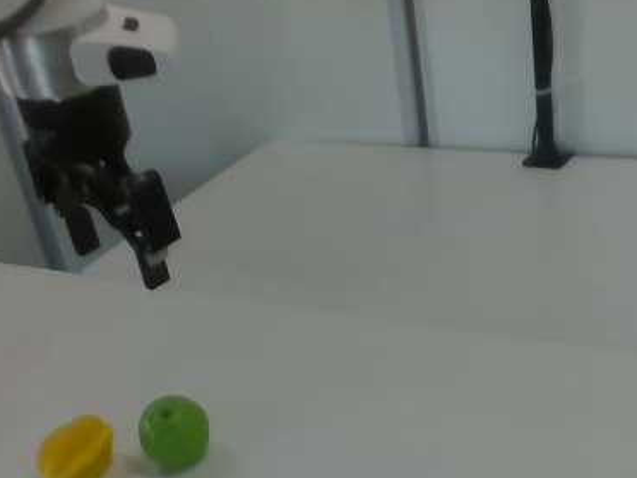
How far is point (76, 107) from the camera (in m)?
0.755
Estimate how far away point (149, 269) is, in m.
0.839
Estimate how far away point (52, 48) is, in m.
0.717
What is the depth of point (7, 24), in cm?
66.0
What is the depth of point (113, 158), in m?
0.789
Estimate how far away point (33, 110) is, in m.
0.757
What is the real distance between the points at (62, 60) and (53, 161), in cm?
8.5
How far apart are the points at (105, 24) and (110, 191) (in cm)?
12.4
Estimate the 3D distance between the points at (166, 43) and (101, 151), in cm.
9.7
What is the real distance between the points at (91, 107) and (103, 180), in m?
0.061
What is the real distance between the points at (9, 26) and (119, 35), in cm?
8.9
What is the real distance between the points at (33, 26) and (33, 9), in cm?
2.9
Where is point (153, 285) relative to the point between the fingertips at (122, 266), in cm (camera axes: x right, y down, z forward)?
3.4, 1.9, -3.2
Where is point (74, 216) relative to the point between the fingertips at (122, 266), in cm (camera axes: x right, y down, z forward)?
-4.0, -4.2, -0.2
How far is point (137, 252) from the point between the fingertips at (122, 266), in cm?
6.0
